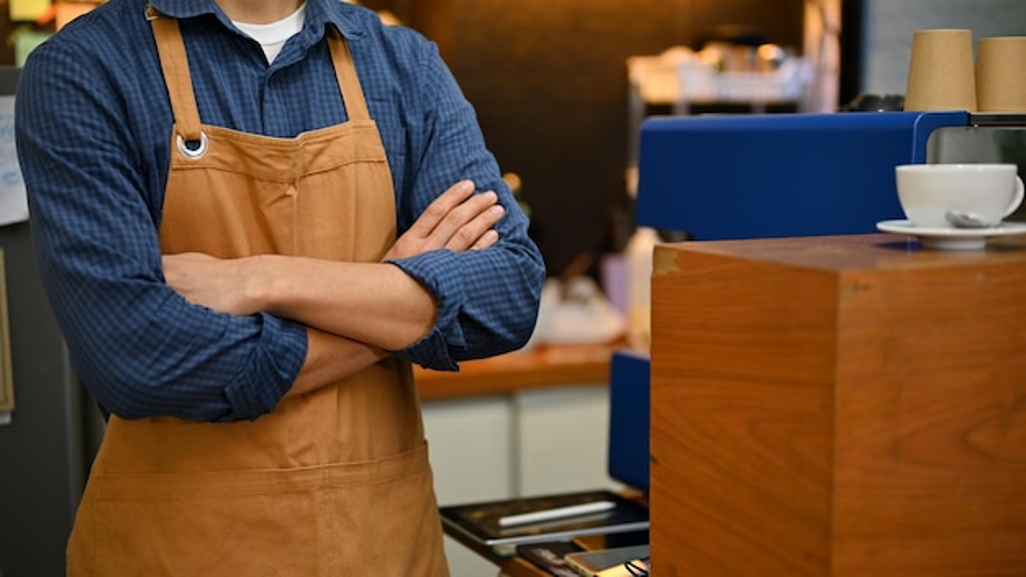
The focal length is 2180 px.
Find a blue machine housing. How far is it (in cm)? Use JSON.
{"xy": [759, 204], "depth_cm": 263.6}
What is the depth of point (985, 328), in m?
2.019
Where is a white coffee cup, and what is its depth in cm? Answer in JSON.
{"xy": [957, 192], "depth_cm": 208.3}
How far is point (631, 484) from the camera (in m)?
2.863
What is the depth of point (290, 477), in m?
2.443
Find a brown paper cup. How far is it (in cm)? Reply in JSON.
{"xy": [941, 71], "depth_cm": 251.4}
